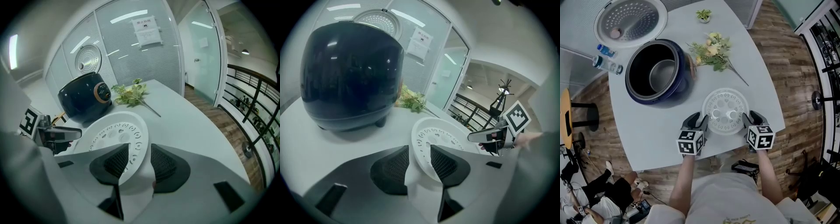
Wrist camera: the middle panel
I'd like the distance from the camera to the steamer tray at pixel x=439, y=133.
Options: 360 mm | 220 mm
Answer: 220 mm
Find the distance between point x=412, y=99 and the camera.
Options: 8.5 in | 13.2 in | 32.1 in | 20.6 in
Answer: 13.2 in
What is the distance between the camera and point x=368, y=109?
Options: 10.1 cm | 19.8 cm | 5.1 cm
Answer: 10.1 cm
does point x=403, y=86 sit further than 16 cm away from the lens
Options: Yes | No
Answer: Yes
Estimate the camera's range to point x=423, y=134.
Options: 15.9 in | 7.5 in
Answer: 7.5 in
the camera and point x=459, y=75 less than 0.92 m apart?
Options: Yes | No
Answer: No
